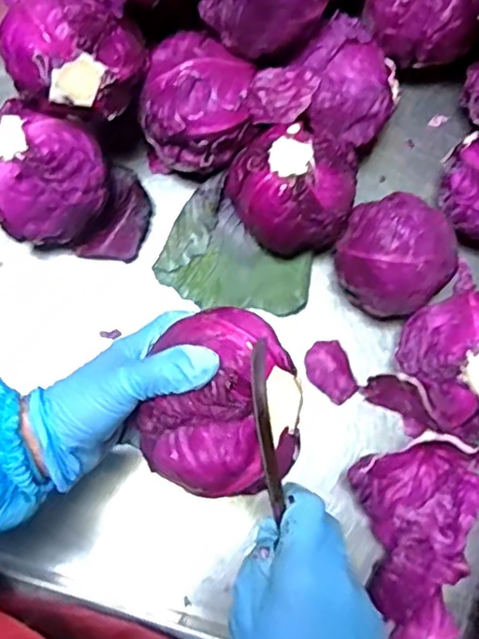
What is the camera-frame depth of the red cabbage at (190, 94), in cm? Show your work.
Edge pixels: (196, 31), (197, 175)
Actual span across the line of sight: about 13.1 cm
Span in pixels = sqrt((197 - 196)^2 + (175 - 31)^2) = 144 px
Focal length: about 610 px
Distance = focal length * actual span / span in pixels = 610 * 13.1 / 144 = 55.5 cm
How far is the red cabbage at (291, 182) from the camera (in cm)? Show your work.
Edge pixels: (289, 124), (289, 257)
Actual span across the line of sight: about 11.6 cm
Span in pixels = 257 - 124 = 133 px
Distance = focal length * actual span / span in pixels = 610 * 11.6 / 133 = 53.2 cm
